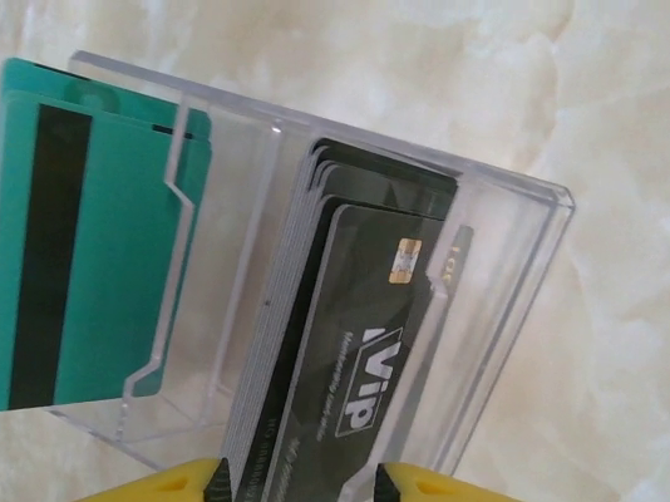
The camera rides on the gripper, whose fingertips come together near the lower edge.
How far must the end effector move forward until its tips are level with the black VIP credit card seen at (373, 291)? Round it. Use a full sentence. To be level with the black VIP credit card seen at (373, 291), the gripper must still advance 4 centimeters.
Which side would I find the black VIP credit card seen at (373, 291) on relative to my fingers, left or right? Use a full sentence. The black VIP credit card seen at (373, 291) lies to the gripper's right.
